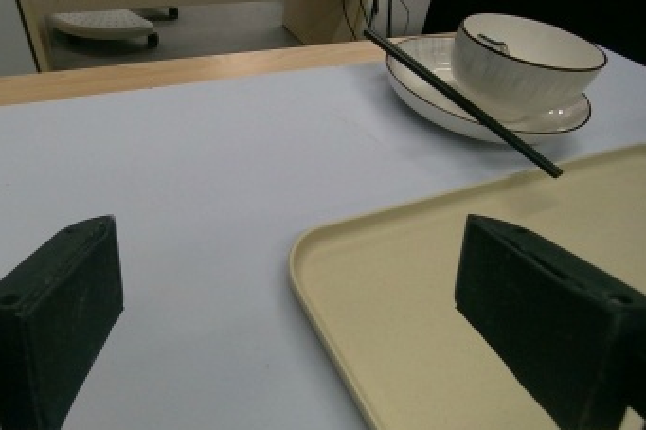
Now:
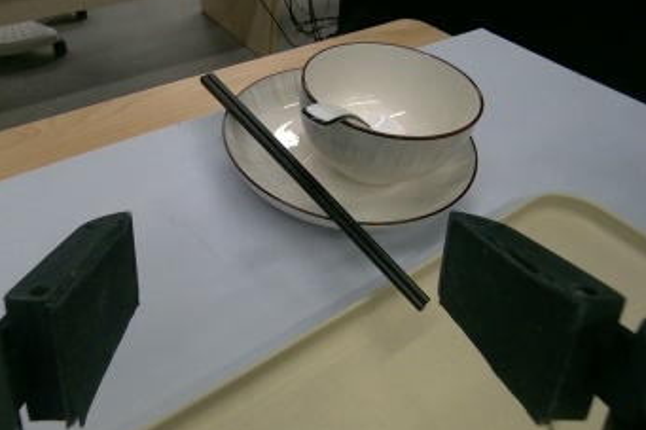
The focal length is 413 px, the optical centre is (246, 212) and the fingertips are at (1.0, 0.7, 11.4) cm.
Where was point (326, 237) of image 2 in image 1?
[465, 148]
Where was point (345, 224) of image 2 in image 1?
[493, 125]
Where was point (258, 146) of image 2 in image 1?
[417, 77]
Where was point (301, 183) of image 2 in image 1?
[455, 99]
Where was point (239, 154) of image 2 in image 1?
[403, 79]
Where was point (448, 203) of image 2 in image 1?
[569, 128]
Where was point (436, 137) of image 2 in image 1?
[572, 70]
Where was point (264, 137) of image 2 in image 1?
[423, 71]
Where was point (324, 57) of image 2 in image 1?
[475, 19]
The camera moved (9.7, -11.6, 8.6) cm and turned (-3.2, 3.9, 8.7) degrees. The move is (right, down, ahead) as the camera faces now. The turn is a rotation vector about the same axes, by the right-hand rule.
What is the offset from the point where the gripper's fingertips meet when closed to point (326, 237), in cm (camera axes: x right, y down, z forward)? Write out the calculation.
In image 1: (465, 148)
Lens distortion: small
Without the rotation = (465, 148) rotated by (3.2, -3.9, -8.7) degrees = (419, 97)
Parallax in y = 97 - 237 = -140 px
Pixels from centre = 97 - 212 = -115 px
Depth = (focal length * move down - pixels from centre * move ahead) / parallax = (413 * (-11.6) - (-115) * 8.6) / (-140) = (-4790.8 - (-989)) / (-140) = -3801.8 / (-140) = 27.2 cm
Right of the camera = (x - centre x) * depth / focal length = (326 - 246) * 27.2 / 413 = 5.3 cm
Down from the camera = (y - centre y) * depth / focal length = (237 - 212) * 27.2 / 413 = 1.6 cm
From the fingertips = (right, down, depth) - fingertips = (5.3, 1.6, 27.2) - (1.0, 0.7, 11.4) = (4.3, 0.9, 15.8) cm
Between the fingers? no
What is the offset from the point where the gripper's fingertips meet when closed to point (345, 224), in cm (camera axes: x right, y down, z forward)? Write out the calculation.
In image 1: (493, 125)
Lens distortion: small
Without the rotation = (493, 125) rotated by (3.2, -3.9, -8.7) degrees = (443, 71)
Parallax in y = 71 - 224 = -153 px
Pixels from centre = 71 - 212 = -141 px
Depth = (focal length * move down - pixels from centre * move ahead) / parallax = (413 * (-11.6) - (-141) * 8.6) / (-153) = (-4790.8 - (-1212.6)) / (-153) = -3578.2 / (-153) = 23.4 cm
Right of the camera = (x - centre x) * depth / focal length = (345 - 246) * 23.4 / 413 = 5.6 cm
Down from the camera = (y - centre y) * depth / focal length = (224 - 212) * 23.4 / 413 = 0.7 cm
From the fingertips = (right, down, depth) - fingertips = (5.6, 0.7, 23.4) - (1.0, 0.7, 11.4) = (4.6, 0.0, 12.0) cm
Between the fingers? no
